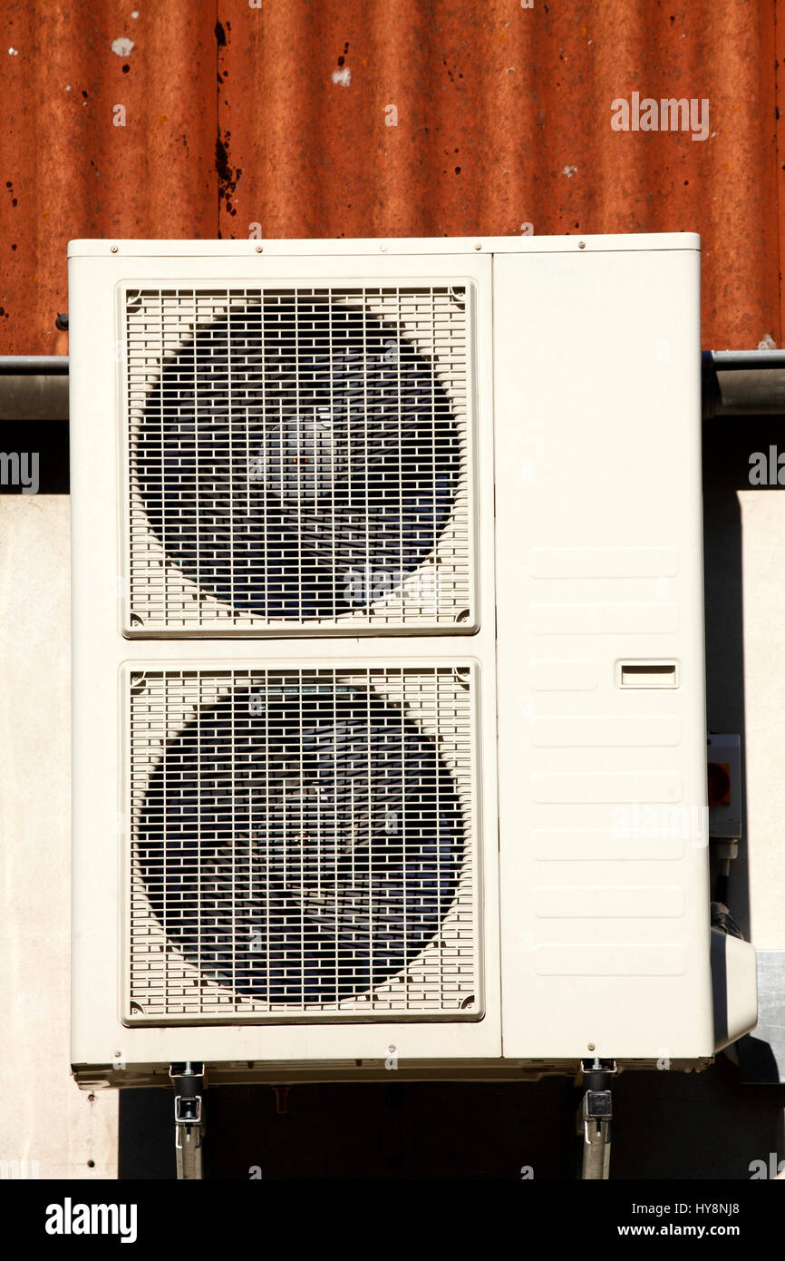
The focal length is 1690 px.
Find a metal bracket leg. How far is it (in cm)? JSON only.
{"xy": [596, 1118], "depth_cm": 250.3}
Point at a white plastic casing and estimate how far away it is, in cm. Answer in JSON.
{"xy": [529, 656], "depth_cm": 245.3}
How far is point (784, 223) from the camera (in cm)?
310.3
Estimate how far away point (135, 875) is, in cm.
243.2
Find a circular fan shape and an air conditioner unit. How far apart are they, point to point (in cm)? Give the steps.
Circular fan shape: pixel (301, 843), depth ≈ 241.0 cm
Air conditioner unit: pixel (391, 656), depth ≈ 244.2 cm
Offset across the image ≈ 29.5 cm
Depth offset = 244.2 - 241.0 = 3.2 cm
Total distance = √(offset across the image² + depth offset²) = √(29.5² + 3.2²) = 29.7 cm
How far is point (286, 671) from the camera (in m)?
2.43
